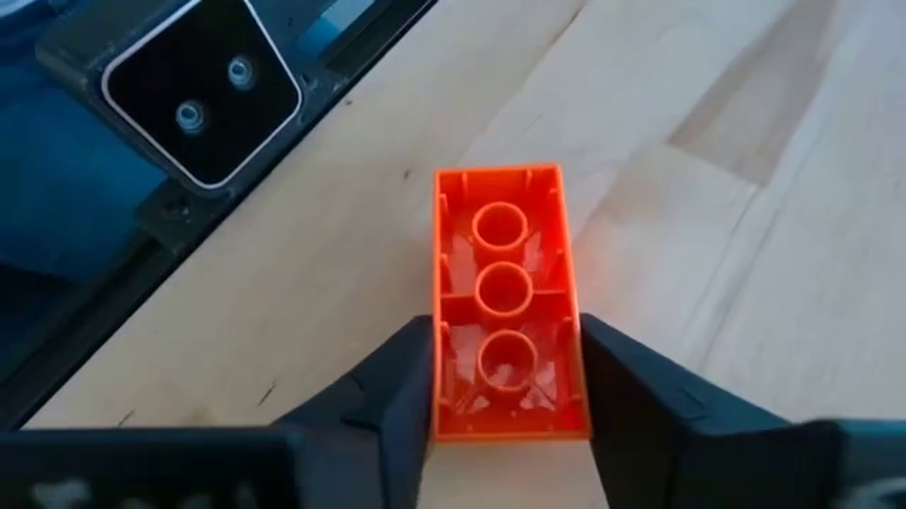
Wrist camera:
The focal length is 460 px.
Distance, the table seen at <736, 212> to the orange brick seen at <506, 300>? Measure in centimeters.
7.5 cm
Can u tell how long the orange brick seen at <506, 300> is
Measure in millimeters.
62 mm
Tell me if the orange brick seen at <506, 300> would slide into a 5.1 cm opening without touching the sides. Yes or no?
Yes
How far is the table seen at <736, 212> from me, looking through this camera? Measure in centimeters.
13.0 cm
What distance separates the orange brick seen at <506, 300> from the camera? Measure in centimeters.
10.9 cm
